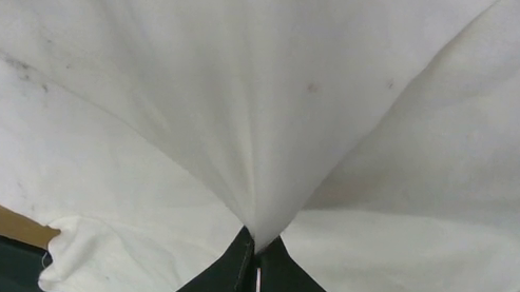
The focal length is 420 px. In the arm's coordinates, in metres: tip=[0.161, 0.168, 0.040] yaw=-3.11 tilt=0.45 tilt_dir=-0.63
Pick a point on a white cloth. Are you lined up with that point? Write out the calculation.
White cloth: pixel (246, 47)
Spot straight below the gripper: (282, 192)
Offset right in the picture ~ -0.013 m
Offset up in the picture ~ 0.057 m
Picture right, in the arm's axes = (cos(yaw), sin(yaw)) = (cos(-3.11), sin(-3.11)) = (-1.000, -0.032)
Picture up, in the arm's axes = (-sin(yaw), cos(yaw)) = (0.032, -1.000)
Move = offset right * picture right + offset up * picture up = -0.013 * (-1.000, -0.032) + 0.057 * (0.032, -1.000) = (0.015, -0.057) m
Goal = tip + move = (0.161, 0.168) + (0.015, -0.057) = (0.176, 0.111) m
Distance to move = sqrt(0.015**2 + (-0.057)**2) = 0.059 m
Lined up (within 0.02 m)? 0.059 >= 0.02, so no
